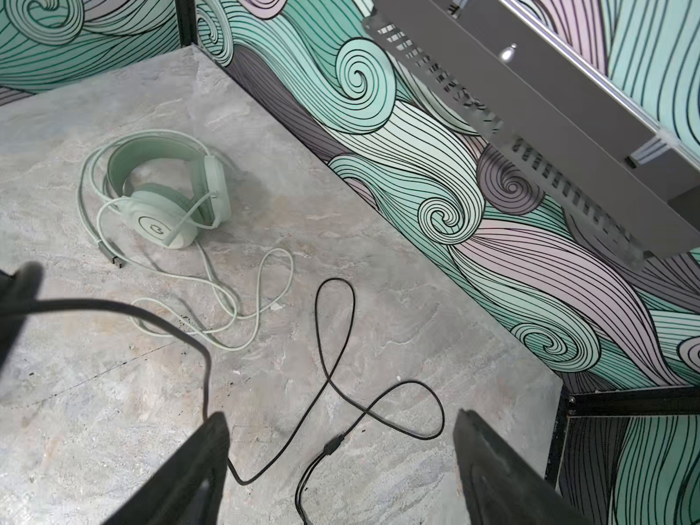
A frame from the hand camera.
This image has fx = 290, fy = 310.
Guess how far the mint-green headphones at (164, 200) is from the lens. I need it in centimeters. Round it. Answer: Roughly 41 centimeters from the viewpoint.
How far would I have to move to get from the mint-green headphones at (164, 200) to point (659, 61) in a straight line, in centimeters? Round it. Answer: 62 centimeters
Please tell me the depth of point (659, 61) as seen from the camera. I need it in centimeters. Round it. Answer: Roughly 33 centimeters.
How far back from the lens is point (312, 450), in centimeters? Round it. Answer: Depth: 44 centimeters.
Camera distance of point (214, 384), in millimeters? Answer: 428 millimeters from the camera.
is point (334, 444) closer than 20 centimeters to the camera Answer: no
